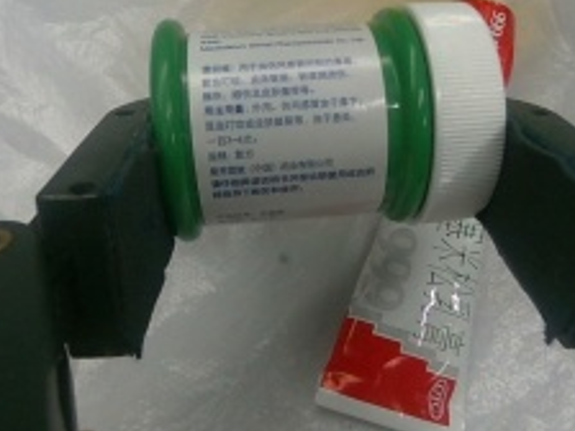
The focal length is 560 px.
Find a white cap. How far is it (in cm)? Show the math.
Location: (463, 52)
Edge pixels: (455, 2), (460, 215)
Span in pixels = sqrt((460 - 455)^2 + (215 - 2)^2) = 213 px
Physical span: about 3.8 cm
Depth = focal length * physical span / span in pixels = 560 * 3.8 / 213 = 10.0 cm
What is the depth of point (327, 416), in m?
0.124
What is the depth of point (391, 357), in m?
0.129
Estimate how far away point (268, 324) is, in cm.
13.1
